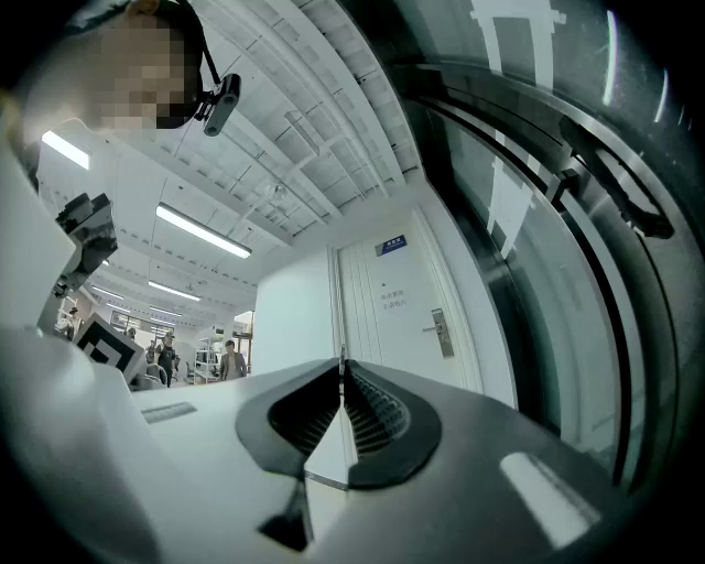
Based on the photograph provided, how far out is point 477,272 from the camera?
98.5 cm

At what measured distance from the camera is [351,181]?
5.375 ft

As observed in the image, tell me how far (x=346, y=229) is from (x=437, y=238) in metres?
0.973

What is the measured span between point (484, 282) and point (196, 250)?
3835 millimetres

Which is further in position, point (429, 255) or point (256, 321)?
point (256, 321)

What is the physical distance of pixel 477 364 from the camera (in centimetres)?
80.4

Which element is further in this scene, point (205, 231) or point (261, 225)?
point (261, 225)

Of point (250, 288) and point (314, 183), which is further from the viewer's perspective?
point (250, 288)

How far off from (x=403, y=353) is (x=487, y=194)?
1.145 meters

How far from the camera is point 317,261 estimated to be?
74.32 inches

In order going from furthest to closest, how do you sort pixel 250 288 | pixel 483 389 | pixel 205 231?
pixel 250 288, pixel 205 231, pixel 483 389

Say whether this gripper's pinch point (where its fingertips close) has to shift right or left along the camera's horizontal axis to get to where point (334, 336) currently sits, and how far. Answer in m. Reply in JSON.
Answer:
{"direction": "left", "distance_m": 0.134}

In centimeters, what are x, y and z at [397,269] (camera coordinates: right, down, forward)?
(39.2, -7.5, 136.5)

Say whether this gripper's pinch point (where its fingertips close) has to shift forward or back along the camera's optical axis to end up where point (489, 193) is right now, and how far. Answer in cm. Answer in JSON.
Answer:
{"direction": "forward", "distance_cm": 57.0}

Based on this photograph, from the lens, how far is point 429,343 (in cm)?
104.9

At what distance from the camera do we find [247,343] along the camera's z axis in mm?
3464

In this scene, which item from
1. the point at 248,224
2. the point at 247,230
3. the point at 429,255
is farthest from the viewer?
the point at 247,230

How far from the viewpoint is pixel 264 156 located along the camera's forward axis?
4.140 feet

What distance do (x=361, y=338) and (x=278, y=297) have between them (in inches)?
51.71

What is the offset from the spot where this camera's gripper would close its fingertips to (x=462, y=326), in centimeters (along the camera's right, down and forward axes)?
(72.9, 26.0, 83.1)

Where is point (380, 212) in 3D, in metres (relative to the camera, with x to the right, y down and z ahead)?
(0.311, -0.681, 1.632)

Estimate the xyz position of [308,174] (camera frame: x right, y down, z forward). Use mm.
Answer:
(-428, -1077, 1544)

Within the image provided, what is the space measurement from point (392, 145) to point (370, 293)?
1.456 metres

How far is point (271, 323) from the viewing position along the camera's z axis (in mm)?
2016

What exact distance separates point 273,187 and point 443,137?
1.400 meters

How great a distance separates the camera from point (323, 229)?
6.699ft

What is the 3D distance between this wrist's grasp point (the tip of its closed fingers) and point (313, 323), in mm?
1611
